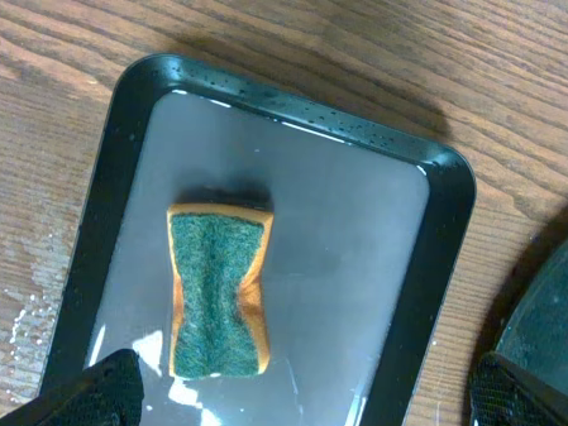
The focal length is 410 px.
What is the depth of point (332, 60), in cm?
24.0
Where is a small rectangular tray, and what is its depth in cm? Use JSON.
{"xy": [364, 187], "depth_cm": 25.0}
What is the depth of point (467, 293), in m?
0.269
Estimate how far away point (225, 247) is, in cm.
21.1
